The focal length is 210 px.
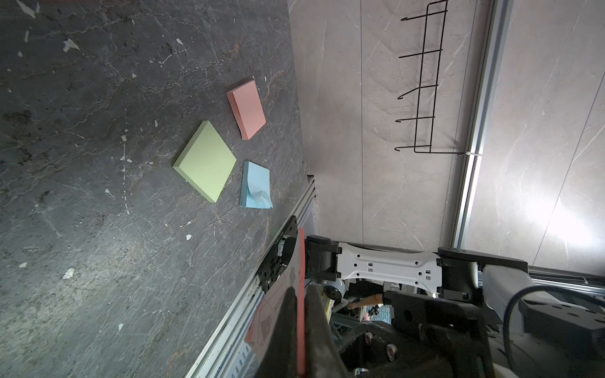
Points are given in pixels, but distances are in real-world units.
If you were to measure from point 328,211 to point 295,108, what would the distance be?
39.9cm

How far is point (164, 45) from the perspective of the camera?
235 millimetres

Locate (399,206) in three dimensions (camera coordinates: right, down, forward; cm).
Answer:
(33.3, 8.2, 72.3)

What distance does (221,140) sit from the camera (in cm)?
31.0

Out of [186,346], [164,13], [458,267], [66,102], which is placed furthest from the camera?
[458,267]

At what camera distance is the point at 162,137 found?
0.23 meters

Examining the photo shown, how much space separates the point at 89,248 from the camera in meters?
0.18

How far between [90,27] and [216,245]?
259 millimetres

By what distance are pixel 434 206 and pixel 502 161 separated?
0.671 ft

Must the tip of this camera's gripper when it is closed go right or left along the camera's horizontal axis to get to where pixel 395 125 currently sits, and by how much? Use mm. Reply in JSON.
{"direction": "right", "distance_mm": 278}

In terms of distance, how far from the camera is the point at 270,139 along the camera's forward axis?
0.47 m

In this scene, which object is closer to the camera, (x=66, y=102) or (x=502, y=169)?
(x=66, y=102)

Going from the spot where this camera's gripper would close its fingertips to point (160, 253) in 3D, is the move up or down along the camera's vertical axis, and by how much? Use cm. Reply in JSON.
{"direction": "down", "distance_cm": 2.5}

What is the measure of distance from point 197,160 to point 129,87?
0.10 meters

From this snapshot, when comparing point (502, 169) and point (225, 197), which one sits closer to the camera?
point (225, 197)

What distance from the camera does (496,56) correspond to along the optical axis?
18.67 inches

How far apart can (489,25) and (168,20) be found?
629mm

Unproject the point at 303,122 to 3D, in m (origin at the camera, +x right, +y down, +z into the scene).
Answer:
(0.007, -0.185, 0.719)

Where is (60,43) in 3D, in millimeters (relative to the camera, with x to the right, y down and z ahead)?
(-181, -96, 158)

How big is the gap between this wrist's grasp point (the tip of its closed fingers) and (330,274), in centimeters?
36.8

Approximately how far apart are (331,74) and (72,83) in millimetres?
585

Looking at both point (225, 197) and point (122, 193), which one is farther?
point (225, 197)

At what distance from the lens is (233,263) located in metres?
0.36

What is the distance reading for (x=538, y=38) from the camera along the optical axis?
1.505 ft

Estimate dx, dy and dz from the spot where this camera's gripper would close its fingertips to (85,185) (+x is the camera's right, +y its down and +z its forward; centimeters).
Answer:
(-17.8, -4.7, 7.9)

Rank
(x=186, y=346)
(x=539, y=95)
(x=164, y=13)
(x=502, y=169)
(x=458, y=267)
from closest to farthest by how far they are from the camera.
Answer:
1. (x=164, y=13)
2. (x=186, y=346)
3. (x=458, y=267)
4. (x=539, y=95)
5. (x=502, y=169)

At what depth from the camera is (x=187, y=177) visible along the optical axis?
26.0 cm
